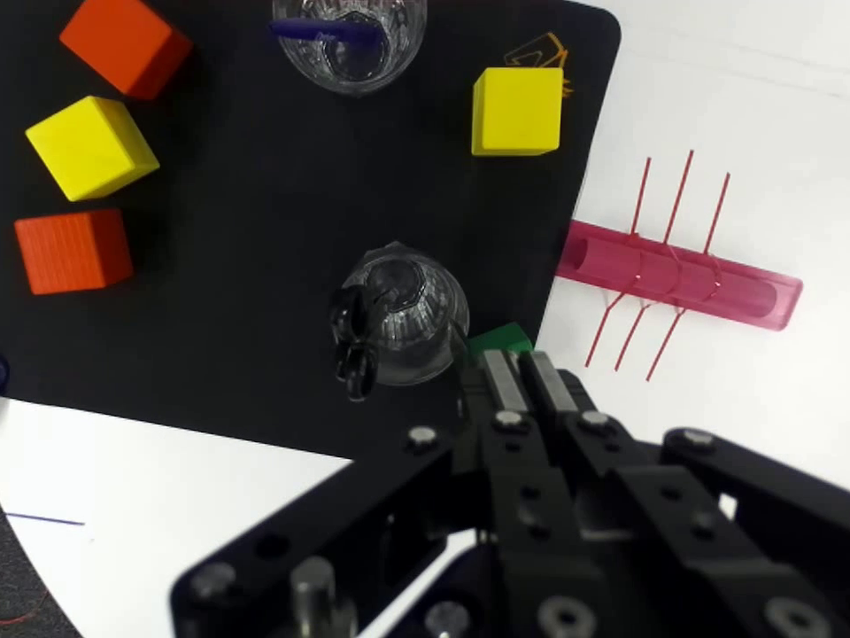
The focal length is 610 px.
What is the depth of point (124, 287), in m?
0.457
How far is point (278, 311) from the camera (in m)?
0.466
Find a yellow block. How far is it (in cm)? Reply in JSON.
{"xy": [521, 114], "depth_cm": 38.5}
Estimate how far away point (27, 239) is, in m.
0.395
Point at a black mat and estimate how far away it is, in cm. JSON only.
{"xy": [220, 265], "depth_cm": 45.5}
